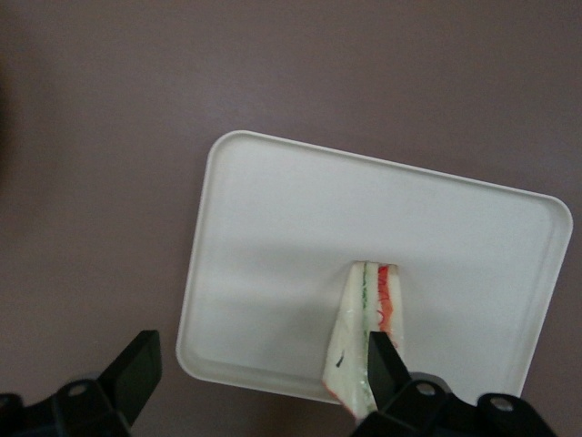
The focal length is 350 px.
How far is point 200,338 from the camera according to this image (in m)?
0.38

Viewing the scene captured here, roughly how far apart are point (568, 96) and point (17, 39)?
0.54m

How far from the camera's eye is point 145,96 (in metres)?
0.35

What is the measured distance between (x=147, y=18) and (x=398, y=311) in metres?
0.37

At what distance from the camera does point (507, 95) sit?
34.8 centimetres

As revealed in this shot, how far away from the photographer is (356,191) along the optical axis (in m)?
0.36

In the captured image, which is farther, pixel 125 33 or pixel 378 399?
pixel 125 33

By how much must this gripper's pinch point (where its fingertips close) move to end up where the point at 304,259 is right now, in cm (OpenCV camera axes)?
(2.3, -1.4, 20.4)

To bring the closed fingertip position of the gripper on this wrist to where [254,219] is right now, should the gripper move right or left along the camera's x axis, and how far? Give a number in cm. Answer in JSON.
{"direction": "left", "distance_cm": 2.8}

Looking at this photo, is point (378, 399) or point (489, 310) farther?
point (489, 310)

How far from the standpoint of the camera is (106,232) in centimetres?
36.4

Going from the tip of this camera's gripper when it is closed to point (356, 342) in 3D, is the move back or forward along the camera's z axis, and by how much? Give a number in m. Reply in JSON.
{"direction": "forward", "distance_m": 0.163}

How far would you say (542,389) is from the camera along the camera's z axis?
39.1 cm

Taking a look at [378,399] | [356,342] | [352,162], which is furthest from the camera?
[352,162]

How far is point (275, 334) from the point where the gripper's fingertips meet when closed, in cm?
22.6

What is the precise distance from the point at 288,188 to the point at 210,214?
0.08 meters

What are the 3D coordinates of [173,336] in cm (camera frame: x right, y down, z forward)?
(-13.0, 12.2, 38.0)

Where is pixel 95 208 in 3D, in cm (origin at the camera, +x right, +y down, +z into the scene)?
(-20.4, -1.6, 36.0)

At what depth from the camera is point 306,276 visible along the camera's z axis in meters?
0.37

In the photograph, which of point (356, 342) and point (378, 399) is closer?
point (378, 399)

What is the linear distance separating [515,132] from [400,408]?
1.155 ft

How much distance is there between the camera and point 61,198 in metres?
0.36

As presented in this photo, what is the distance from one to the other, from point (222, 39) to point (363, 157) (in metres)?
0.18

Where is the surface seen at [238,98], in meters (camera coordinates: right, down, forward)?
(-0.054, -0.123, 0.347)

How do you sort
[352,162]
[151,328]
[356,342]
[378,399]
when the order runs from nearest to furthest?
[378,399]
[356,342]
[352,162]
[151,328]

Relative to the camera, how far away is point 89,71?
1.123ft

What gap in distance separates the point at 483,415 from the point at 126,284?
359 millimetres
